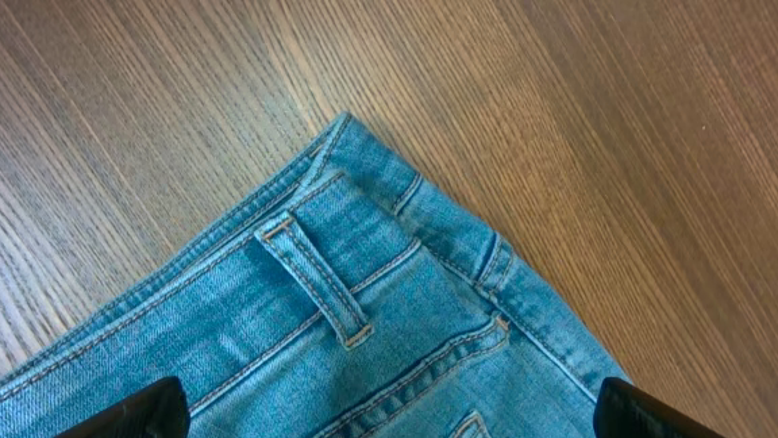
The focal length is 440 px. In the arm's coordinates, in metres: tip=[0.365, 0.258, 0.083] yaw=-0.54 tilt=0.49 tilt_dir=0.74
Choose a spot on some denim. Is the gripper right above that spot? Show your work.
Denim: pixel (386, 362)
Where the gripper would land: (359, 324)
Gap right in the picture: about 0.010 m
Gap up in the picture: about -0.014 m
Picture right, in the arm's axes = (cos(yaw), sin(yaw)) = (cos(-0.54), sin(-0.54)) = (0.858, -0.514)
Picture up, in the arm's axes = (-sin(yaw), cos(yaw)) = (0.514, 0.858)
Move = gap right * picture right + gap up * picture up = 0.010 * (0.858, -0.514) + (-0.014) * (0.514, 0.858) = (0.001, -0.017) m
New position = tip + move = (0.365, 0.258) + (0.001, -0.017) = (0.366, 0.241) m
Length of the move = sqrt(0.001^2 + (-0.017)^2) = 0.017 m
Lined up (within 0.02 m)? 0.017 < 0.02, so yes
